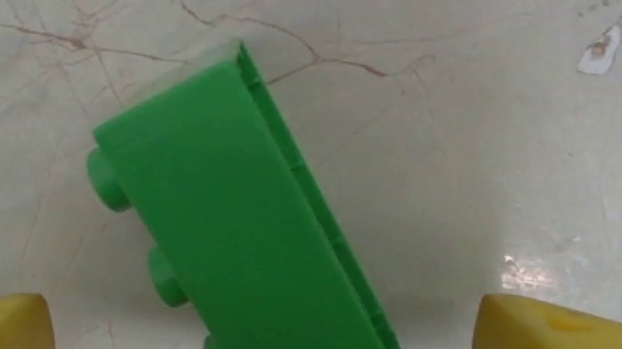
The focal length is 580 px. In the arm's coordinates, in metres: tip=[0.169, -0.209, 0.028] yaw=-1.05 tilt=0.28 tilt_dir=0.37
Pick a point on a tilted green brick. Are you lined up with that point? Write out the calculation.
Tilted green brick: pixel (254, 240)
Spot straight below the gripper: (263, 326)
Error right in the image ≈ -0.002 m
Error up in the image ≈ 0.023 m
Image right, in the arm's axes = (cos(yaw), sin(yaw)) = (cos(-1.05), sin(-1.05)) = (0.498, -0.867)
Image up, in the arm's axes = (-sin(yaw), cos(yaw)) = (0.867, 0.498)
Move = error right * image right + error up * image up = -0.002 * (0.498, -0.867) + 0.023 * (0.867, 0.498) = (0.019, 0.013) m
Target = tip + move = (0.169, -0.209) + (0.019, 0.013) = (0.188, -0.196) m
Distance to move = sqrt(0.019^2 + 0.013^2) = 0.023 m
Lined up (within 0.02 m)? 0.023 >= 0.02, so no
